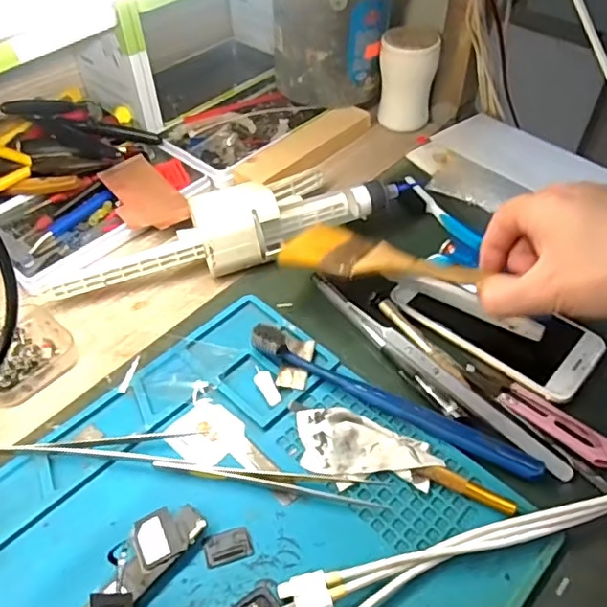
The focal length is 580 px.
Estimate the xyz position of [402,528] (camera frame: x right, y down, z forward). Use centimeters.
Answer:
(5.2, 11.9, 30.5)

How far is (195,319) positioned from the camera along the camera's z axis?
0.40 m

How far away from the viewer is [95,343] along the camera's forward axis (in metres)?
0.40

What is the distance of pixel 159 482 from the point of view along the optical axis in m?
0.32

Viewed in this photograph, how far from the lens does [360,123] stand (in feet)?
1.84

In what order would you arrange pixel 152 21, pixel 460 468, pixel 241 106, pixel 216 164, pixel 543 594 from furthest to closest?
pixel 152 21 > pixel 241 106 > pixel 216 164 > pixel 460 468 > pixel 543 594

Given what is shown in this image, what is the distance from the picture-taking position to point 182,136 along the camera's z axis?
21.45 inches

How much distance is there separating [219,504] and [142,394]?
88 millimetres

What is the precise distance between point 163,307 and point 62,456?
128 mm

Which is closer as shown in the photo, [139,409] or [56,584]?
[56,584]

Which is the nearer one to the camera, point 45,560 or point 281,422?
point 45,560

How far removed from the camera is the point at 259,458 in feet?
1.08

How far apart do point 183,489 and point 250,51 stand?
545 millimetres

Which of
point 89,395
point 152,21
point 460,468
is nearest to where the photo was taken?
point 460,468

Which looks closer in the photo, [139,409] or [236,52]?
[139,409]

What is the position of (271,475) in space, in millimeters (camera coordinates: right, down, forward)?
(-18, 95, 321)

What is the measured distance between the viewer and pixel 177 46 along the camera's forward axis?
0.67 m

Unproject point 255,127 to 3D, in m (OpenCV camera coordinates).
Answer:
(-0.047, -0.169, 0.557)

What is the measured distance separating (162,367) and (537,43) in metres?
1.04

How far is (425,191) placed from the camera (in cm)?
48.7

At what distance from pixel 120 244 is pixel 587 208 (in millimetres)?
330

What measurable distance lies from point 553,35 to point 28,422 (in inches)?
43.25

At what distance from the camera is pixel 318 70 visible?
1.781 feet
